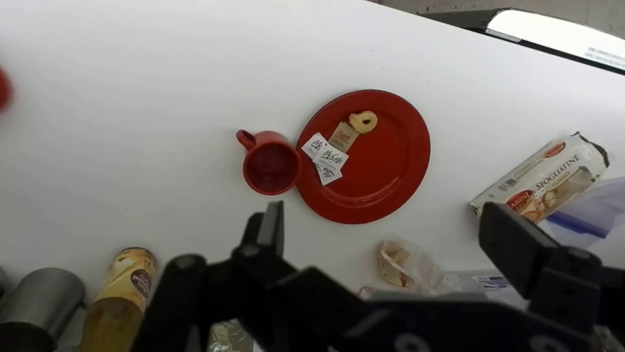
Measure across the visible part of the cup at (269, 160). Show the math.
Actual size: about 10.8 cm
Opposite edges: (265, 131), (276, 195)
Apparent size = sqrt((276 - 265)^2 + (195 - 131)^2) = 65 px
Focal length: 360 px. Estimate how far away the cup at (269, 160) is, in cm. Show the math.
Distance from the camera = focal length * actual size / apparent size = 360 * 10.8 / 65 = 59.8 cm
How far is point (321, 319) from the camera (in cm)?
8.2
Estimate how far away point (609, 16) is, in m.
1.615
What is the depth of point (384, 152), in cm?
65.8
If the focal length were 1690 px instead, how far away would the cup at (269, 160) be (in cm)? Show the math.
Distance from the camera = focal length * actual size / apparent size = 1690 * 10.8 / 65 = 280.8 cm
